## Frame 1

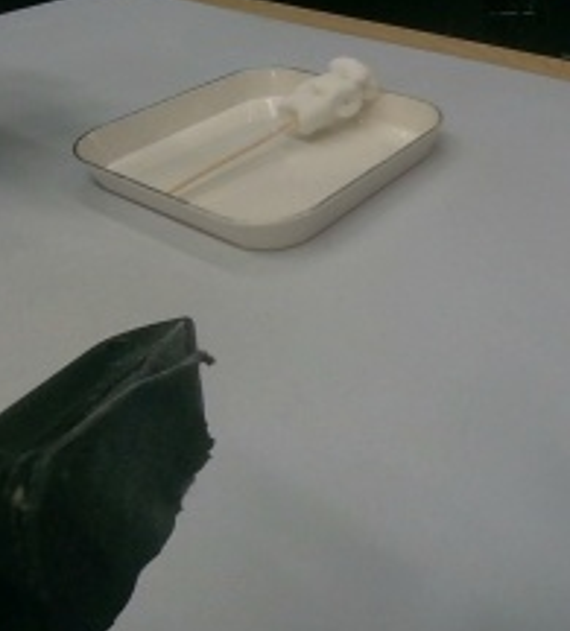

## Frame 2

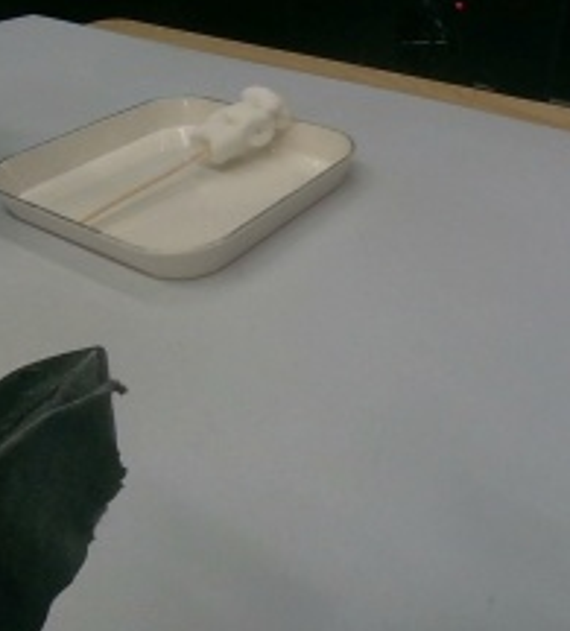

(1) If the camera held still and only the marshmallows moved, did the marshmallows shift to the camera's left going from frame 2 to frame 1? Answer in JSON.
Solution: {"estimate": "no"}
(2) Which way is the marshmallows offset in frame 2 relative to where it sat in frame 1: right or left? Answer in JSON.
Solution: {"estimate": "left"}
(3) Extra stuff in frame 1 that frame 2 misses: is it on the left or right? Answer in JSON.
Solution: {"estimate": "left"}
